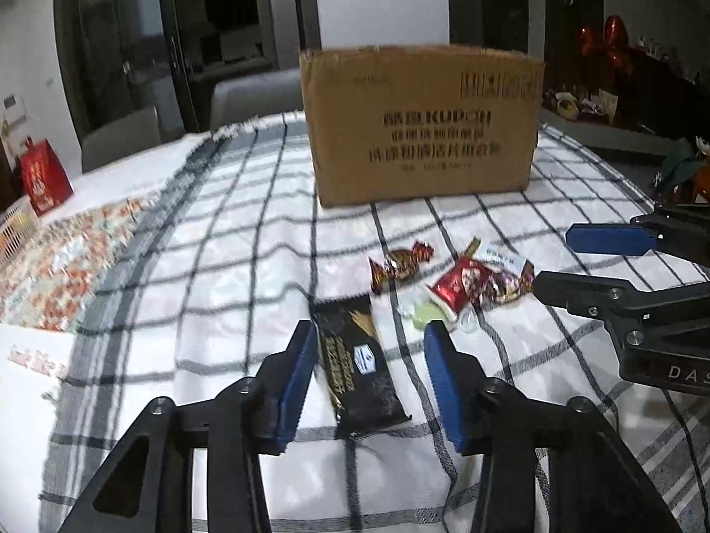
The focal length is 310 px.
**Question:** From one position equally far from both, which of the black snack bar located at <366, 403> or the brown cardboard box located at <402, 122> would still fit entirely in the frame at a tighter zoom?
[A] the brown cardboard box
[B] the black snack bar
**Answer:** [B] the black snack bar

**Question:** If a lidar swept both from the same distance, which of the brown cardboard box located at <402, 122> or the black snack bar would it hit with fewer beams?
[A] the brown cardboard box
[B] the black snack bar
**Answer:** [B] the black snack bar

